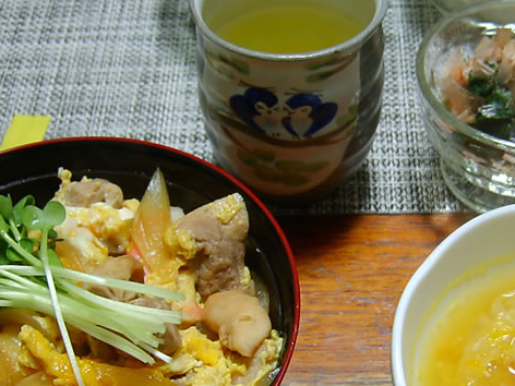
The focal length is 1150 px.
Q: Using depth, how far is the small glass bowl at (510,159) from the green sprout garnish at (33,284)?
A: The distance is about 17.6 centimetres.
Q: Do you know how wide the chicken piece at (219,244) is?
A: Around 2.3 centimetres across.
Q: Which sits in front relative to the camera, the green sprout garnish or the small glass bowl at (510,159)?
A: Looks like the green sprout garnish.
